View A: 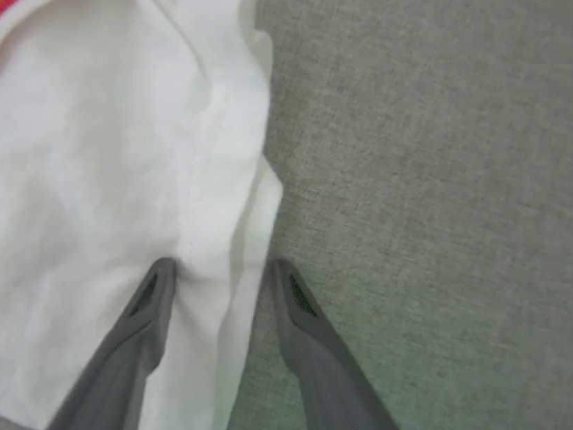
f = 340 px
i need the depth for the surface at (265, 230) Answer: 94 mm
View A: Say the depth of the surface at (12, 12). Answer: 76 mm
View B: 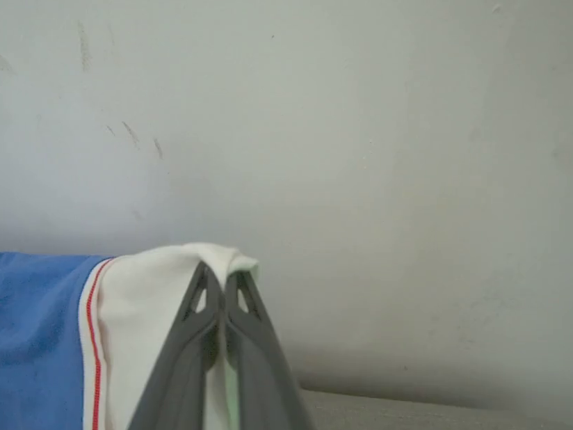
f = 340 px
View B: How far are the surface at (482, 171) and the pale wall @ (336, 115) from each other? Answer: 99 mm
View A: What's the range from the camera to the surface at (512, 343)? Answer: 106 mm
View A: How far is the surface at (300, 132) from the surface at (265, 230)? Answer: 30 mm
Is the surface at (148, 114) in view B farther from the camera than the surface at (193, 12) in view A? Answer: yes
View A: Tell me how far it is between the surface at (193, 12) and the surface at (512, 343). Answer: 125 mm
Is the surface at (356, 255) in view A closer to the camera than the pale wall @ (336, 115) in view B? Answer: yes
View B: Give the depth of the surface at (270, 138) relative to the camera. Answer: 223 mm
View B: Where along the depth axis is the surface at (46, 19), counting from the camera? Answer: 174 mm
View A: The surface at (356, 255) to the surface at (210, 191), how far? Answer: 44 mm
